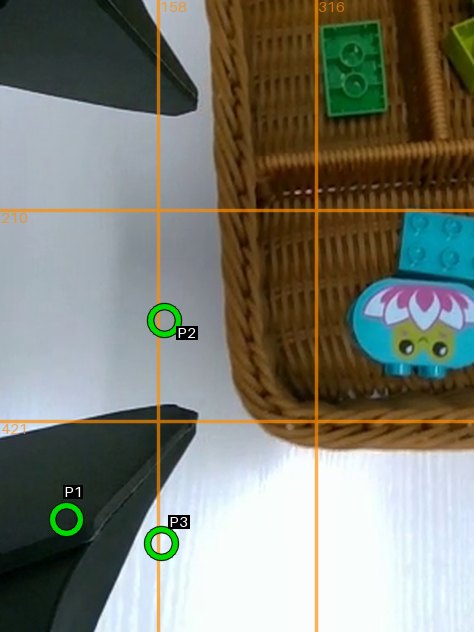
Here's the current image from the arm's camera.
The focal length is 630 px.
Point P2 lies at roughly 334 millimetres from the camera.
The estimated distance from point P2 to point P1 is 247 millimetres.
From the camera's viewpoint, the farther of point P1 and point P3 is point P3.
